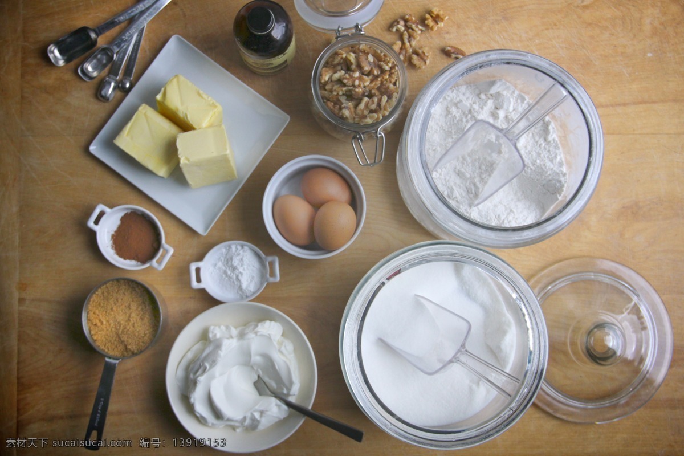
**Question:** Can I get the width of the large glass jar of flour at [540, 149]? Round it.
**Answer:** 20 cm

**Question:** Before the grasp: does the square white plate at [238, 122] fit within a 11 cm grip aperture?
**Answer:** no

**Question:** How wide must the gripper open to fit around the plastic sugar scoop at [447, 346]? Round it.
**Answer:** 7 cm

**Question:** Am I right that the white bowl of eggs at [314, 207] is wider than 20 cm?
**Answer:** no

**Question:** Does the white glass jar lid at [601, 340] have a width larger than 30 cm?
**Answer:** no

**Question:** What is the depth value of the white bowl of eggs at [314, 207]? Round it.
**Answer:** 61 cm

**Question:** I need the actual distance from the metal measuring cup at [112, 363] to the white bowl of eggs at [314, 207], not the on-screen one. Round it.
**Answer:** 27 cm

